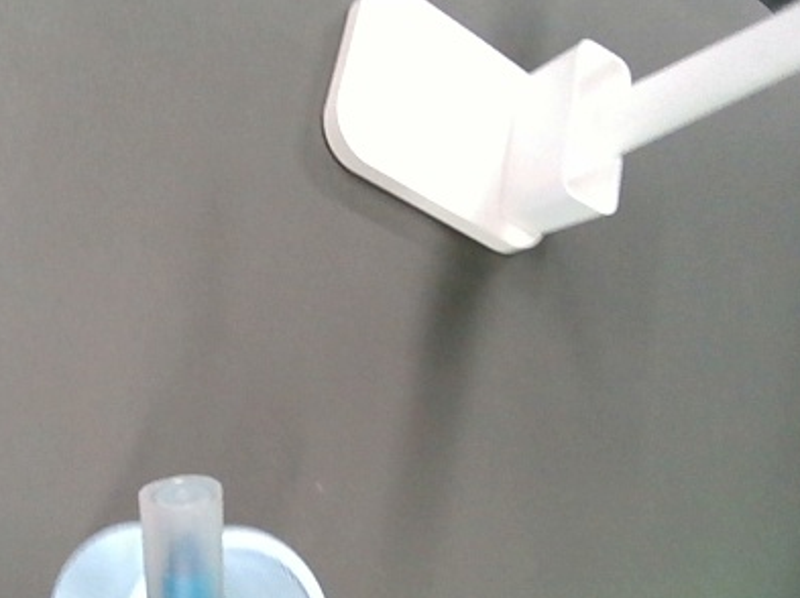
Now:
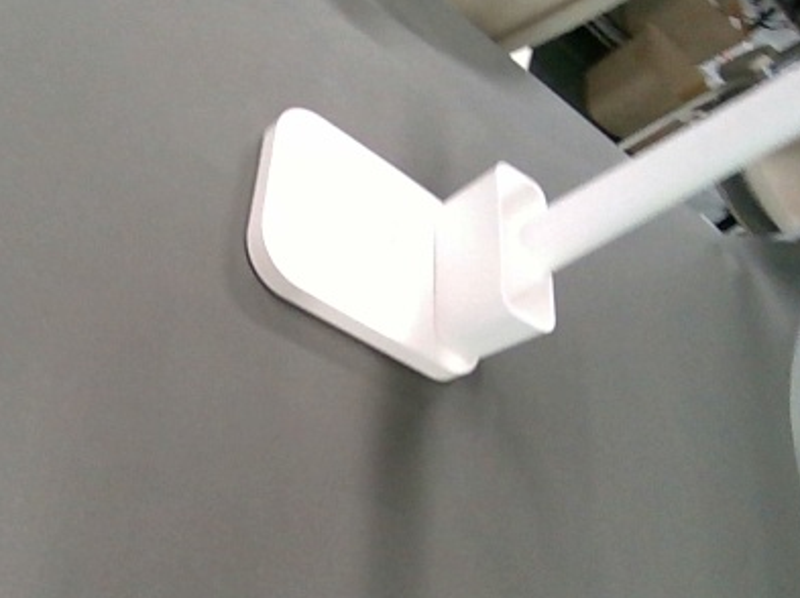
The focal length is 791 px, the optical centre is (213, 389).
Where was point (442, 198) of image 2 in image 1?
[528, 70]
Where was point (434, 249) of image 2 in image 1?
[511, 123]
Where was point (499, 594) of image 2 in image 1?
[533, 450]
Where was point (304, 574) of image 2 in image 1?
[349, 421]
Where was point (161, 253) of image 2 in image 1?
[242, 131]
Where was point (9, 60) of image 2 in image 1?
out of view
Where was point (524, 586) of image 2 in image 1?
[559, 445]
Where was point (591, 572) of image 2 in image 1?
[631, 437]
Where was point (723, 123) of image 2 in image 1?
out of view
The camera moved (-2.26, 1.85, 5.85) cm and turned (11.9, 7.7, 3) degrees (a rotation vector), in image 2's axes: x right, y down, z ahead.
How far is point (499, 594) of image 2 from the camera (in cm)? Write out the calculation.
Same point in image 1: (533, 450)
Lens distortion: small
With the camera's turn undone = (533, 450) rotated by (-11.9, -7.7, -3) degrees = (431, 600)
Parallax in x = 431 - 499 = -68 px
Pixels from centre = 431 - 213 = 218 px
Depth = (focal length × move right - pixels from centre × move ahead) / parallax = (791 × (-2.26) - 218 × 5.85) / (-68) = (-1787.66 - 1275.3) / (-68) = -3062.96 / (-68) = 45.0 cm
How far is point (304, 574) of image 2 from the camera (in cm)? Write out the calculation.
Same point in image 1: (349, 421)
Lens distortion: small
With the camera's turn undone = (349, 421) rotated by (-11.9, -7.7, -3) degrees = (249, 583)
Parallax in x = 249 - 304 = -55 px
Pixels from centre = 249 - 213 = 36 px
Depth = (focal length × move right - pixels from centre × move ahead) / parallax = (791 × (-2.26) - 36 × 5.85) / (-55) = (-1787.66 - 210.6) / (-55) = -1998.26 / (-55) = 36.3 cm
